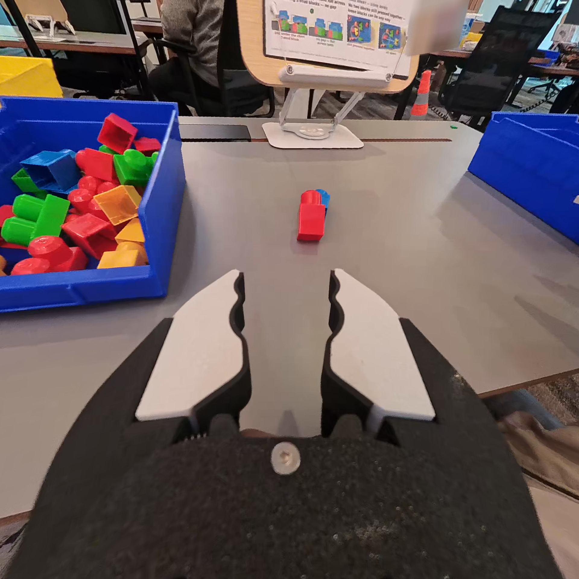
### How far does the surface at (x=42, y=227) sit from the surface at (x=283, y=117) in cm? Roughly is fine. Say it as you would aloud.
fifty-one centimetres

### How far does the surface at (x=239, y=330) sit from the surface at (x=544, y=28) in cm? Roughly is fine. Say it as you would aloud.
three hundred twenty-three centimetres

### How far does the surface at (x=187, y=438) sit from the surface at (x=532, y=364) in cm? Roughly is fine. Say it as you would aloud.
thirty-one centimetres

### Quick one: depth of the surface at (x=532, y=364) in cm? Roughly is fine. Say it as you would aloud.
twenty-three centimetres

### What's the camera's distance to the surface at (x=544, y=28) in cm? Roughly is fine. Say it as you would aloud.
one hundred eighty-one centimetres

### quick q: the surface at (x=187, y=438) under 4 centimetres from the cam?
no

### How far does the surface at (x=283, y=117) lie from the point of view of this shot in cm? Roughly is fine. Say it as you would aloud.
fifty-five centimetres

